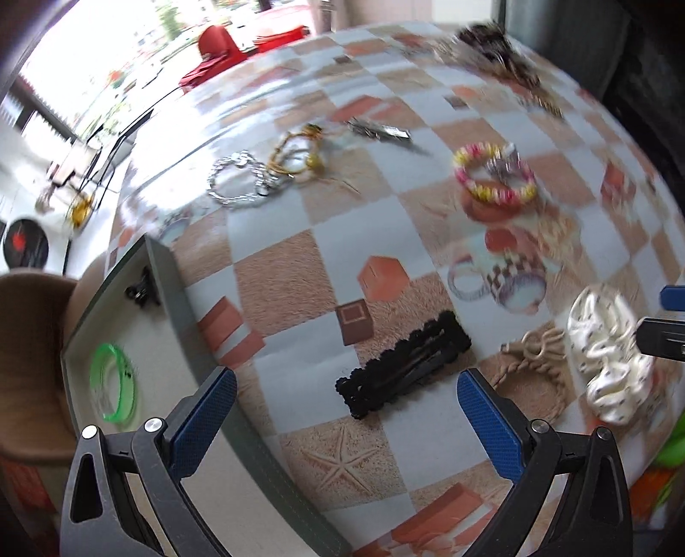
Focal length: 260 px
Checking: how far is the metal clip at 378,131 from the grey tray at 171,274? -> 8.4 in
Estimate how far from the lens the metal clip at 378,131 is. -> 7.9 in
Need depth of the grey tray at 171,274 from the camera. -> 7.2 in
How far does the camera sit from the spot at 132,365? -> 6.9 in
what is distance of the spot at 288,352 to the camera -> 6.5 in
